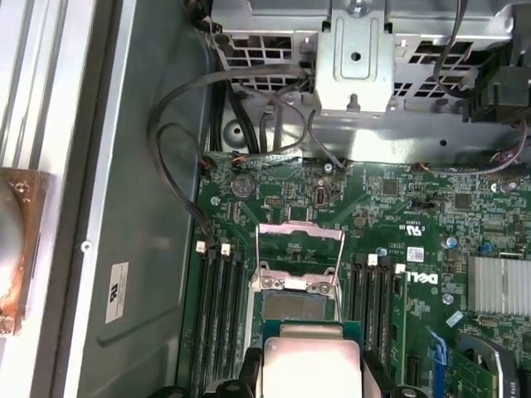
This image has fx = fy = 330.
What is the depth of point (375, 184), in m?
0.276
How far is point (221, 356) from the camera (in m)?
0.265
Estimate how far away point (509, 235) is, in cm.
25.9
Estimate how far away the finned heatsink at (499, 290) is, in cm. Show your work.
Physical size ≈ 4.1 cm
Edges: (499, 314), (500, 259)
Size in the image = sqrt((500 - 499)^2 + (314 - 259)^2) = 55 px
Depth = focal length * physical size / size in the image = 330 * 4.1 / 55 = 24.6 cm
